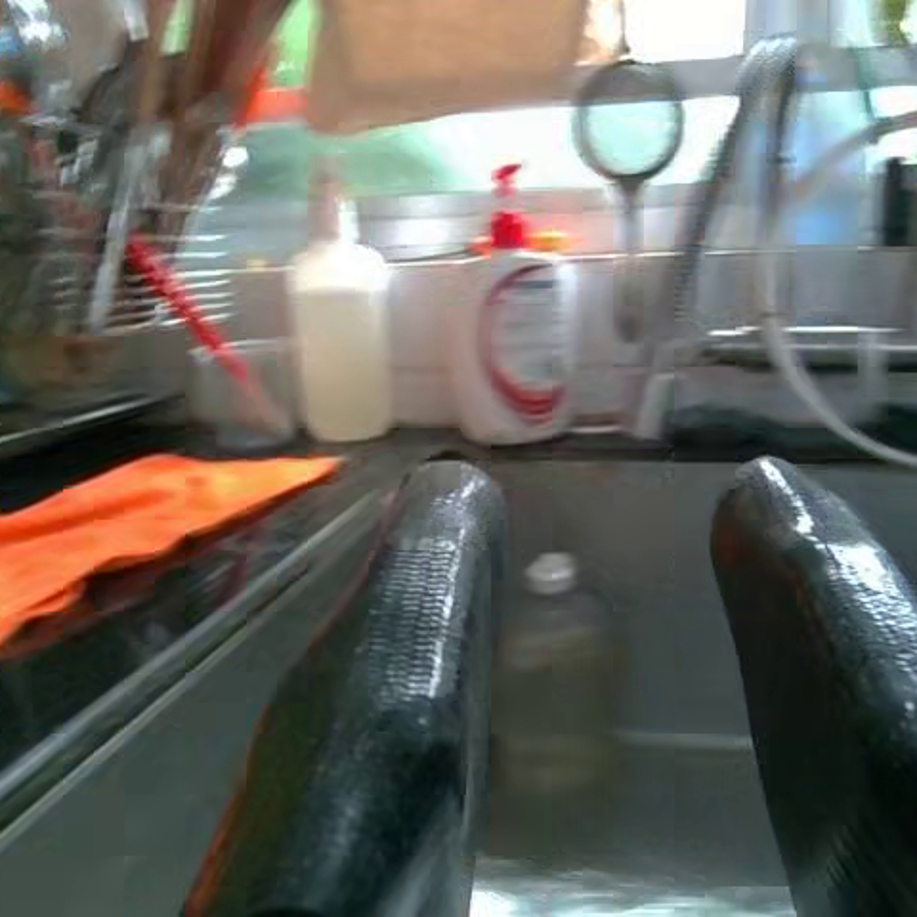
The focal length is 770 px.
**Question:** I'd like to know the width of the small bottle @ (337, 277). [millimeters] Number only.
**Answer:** 67

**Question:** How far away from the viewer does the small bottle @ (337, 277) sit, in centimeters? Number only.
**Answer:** 54.6

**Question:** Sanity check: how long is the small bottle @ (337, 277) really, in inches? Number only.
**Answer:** 7.4

